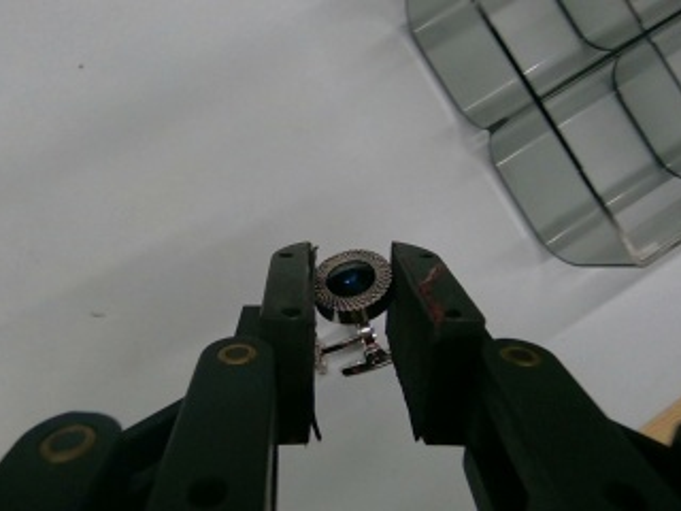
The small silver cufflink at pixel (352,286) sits 4 inches from the camera.
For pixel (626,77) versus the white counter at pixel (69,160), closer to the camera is the white counter at pixel (69,160).
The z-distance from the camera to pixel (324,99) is 7 inches.
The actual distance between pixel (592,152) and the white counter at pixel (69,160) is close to 8 inches.
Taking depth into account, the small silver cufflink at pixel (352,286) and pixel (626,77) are 7 inches apart.
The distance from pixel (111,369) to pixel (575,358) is 7 inches.
